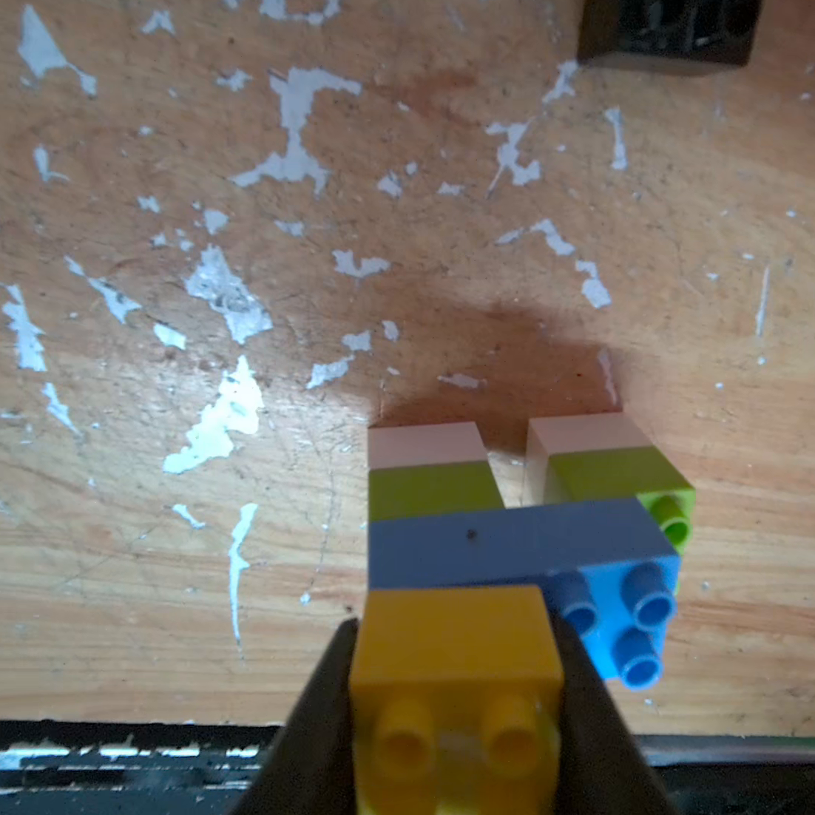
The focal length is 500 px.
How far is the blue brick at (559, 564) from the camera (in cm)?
9.5
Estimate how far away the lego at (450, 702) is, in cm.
7.2
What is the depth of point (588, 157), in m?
0.115
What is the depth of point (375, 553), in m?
0.096
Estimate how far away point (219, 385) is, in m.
0.123
